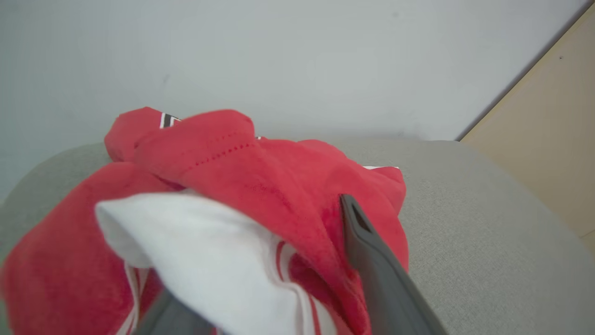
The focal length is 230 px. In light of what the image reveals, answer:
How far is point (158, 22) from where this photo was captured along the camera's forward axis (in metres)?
0.265

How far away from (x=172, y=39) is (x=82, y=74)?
12.1 cm

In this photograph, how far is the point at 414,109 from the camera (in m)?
0.557

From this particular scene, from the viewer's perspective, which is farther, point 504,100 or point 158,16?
point 504,100

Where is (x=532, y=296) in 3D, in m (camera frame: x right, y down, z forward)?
(0.270, 0.127, 0.243)

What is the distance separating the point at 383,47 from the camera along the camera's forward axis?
0.408 m

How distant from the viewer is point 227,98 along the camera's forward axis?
1.208ft

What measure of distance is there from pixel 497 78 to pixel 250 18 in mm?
653

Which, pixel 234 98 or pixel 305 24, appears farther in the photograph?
pixel 234 98

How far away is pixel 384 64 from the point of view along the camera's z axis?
43.7 cm

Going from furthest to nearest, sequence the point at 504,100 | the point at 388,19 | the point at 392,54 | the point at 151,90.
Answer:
the point at 504,100
the point at 392,54
the point at 388,19
the point at 151,90

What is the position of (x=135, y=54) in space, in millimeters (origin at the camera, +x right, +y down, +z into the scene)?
(-204, -166, 280)

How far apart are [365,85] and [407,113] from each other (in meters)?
0.171

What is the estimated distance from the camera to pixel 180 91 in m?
0.333

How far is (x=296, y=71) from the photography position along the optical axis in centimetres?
37.9

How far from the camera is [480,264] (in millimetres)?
250

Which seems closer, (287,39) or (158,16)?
(158,16)

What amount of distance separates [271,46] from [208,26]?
0.292ft

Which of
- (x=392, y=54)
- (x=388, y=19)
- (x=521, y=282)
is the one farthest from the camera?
(x=392, y=54)

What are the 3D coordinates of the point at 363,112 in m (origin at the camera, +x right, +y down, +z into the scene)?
(0.150, -0.163, 0.512)

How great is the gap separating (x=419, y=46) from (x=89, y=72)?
53.7 cm

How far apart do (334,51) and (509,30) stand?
431 millimetres

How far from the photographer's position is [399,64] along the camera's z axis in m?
0.448
